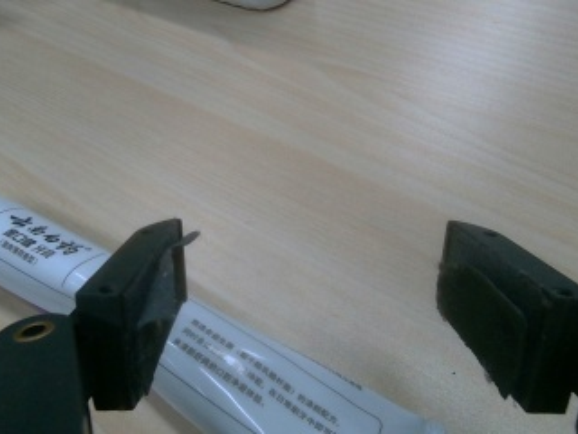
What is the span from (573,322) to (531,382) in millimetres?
13

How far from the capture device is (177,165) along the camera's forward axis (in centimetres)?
19.4

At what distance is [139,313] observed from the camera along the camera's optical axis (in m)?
0.07

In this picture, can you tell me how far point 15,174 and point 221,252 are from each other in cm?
12.1

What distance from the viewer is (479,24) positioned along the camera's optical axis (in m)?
0.25

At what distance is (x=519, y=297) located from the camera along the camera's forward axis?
0.07m

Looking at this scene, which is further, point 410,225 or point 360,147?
point 360,147

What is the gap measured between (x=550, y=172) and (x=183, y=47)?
0.719ft

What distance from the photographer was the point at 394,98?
215mm

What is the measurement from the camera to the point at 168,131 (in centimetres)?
20.8

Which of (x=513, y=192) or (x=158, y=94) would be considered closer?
(x=513, y=192)

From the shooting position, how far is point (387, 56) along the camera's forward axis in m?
0.24

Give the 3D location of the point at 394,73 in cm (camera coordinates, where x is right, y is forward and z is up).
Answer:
(6.1, 22.7, 8.3)

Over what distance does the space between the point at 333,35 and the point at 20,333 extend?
244mm

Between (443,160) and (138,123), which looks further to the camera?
(138,123)

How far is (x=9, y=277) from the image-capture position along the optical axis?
0.13m

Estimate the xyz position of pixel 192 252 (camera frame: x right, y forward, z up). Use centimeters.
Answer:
(-4.1, 16.6, -1.5)
